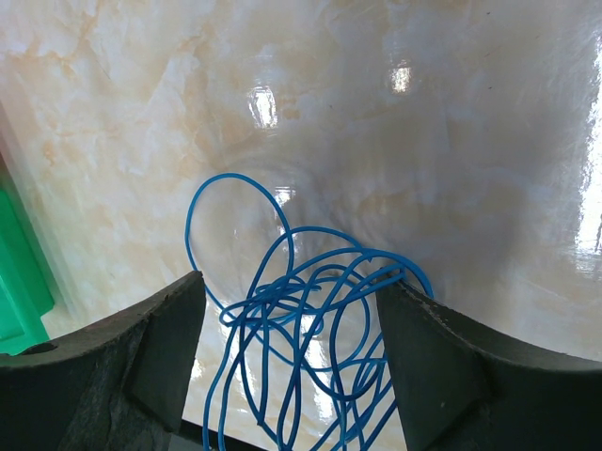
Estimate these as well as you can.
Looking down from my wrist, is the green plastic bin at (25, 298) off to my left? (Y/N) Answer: Y
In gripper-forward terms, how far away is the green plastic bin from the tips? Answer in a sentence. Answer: The approach depth from the fingertips to the green plastic bin is about 1.8 inches.
